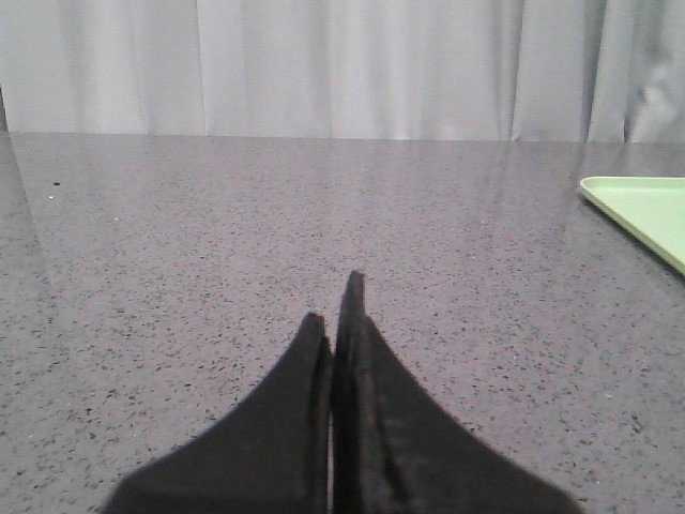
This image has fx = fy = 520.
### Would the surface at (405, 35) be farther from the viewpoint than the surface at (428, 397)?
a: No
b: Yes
b

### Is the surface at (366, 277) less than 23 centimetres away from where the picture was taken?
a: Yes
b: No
b

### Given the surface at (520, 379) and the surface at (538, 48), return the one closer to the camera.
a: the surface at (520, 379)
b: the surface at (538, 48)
a

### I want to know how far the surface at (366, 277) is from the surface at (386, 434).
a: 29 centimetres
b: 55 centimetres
a

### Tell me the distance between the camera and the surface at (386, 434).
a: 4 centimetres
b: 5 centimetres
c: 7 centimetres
c

